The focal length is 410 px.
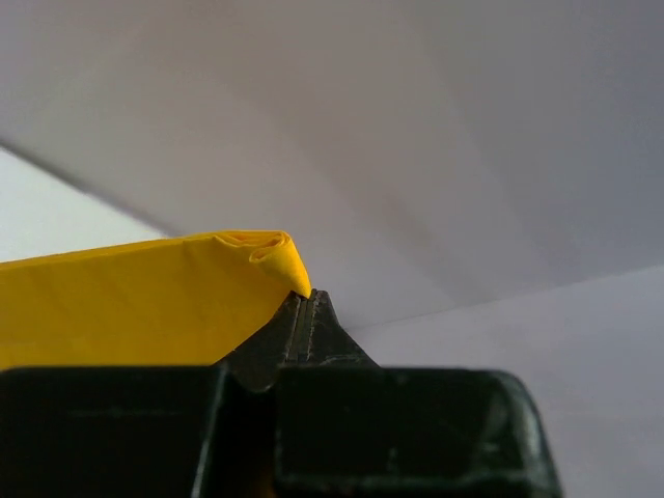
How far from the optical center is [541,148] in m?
0.530

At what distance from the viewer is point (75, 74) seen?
434mm

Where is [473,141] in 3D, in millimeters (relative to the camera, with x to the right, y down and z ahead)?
(190, -142, 517)

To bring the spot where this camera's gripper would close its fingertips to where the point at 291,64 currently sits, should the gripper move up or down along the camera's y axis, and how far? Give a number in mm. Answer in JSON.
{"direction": "up", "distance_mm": 213}

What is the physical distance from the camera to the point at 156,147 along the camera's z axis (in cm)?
52.5

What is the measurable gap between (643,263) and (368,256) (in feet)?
1.744

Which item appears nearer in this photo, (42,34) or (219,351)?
(219,351)

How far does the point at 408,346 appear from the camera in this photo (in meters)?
0.979

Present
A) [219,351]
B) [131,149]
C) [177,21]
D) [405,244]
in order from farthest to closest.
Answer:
[405,244] > [131,149] > [177,21] > [219,351]

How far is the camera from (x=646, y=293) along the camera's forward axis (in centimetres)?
75.2

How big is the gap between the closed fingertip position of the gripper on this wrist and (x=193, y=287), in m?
0.061

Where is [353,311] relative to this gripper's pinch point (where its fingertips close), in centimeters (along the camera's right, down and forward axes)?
(7.5, 12.4, 82.9)

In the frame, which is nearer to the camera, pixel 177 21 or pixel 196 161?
pixel 177 21

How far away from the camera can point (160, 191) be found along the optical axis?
1.973ft

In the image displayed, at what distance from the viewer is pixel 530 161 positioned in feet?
1.798

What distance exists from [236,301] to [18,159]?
545 millimetres

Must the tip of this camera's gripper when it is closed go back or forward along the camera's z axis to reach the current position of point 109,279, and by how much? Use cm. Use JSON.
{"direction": "forward", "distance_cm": 3.4}

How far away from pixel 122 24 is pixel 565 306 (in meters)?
0.873

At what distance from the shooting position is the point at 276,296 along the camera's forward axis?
17.1 centimetres

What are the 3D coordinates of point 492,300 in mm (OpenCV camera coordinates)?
(377, 106, 909)

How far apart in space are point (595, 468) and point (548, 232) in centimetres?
41.0

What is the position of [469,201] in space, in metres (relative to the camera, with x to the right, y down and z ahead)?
(0.222, -0.078, 0.621)

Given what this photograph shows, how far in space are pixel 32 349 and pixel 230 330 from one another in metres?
0.109

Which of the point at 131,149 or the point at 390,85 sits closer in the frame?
the point at 390,85

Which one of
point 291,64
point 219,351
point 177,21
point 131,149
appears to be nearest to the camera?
point 219,351

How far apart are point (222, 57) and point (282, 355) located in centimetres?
41.0

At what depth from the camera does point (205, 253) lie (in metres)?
0.173
